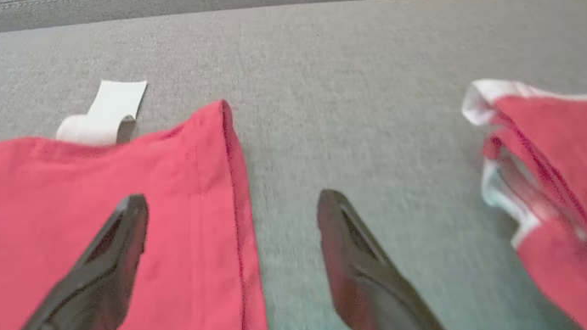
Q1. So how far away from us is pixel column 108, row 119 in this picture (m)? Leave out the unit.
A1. 0.18

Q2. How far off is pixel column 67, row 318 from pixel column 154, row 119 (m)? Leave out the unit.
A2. 0.14

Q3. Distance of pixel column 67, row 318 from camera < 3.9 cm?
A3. No

